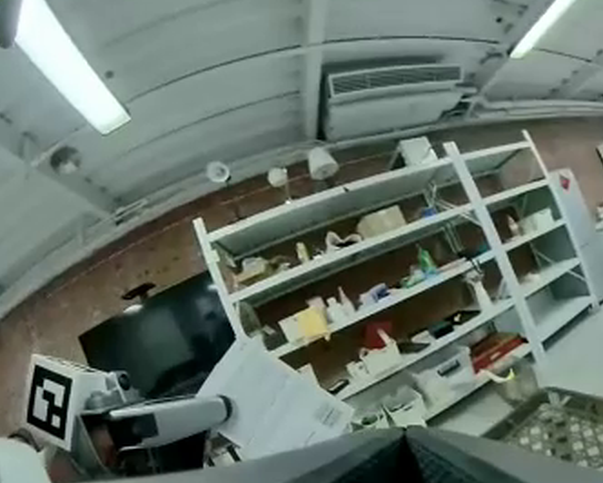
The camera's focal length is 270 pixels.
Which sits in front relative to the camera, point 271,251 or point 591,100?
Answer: point 271,251
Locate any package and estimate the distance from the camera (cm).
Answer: 260,400, 23 centimeters
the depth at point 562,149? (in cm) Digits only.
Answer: 260
